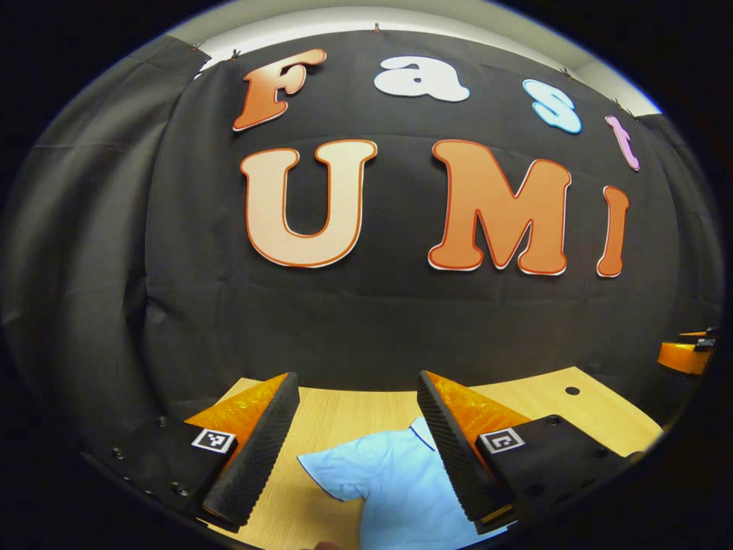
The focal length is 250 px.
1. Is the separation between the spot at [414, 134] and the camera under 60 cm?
Yes.
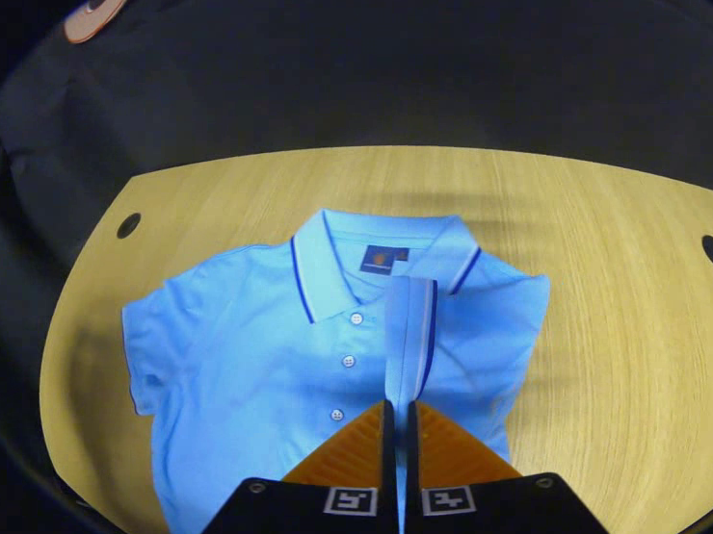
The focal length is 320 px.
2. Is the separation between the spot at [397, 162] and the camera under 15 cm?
No.
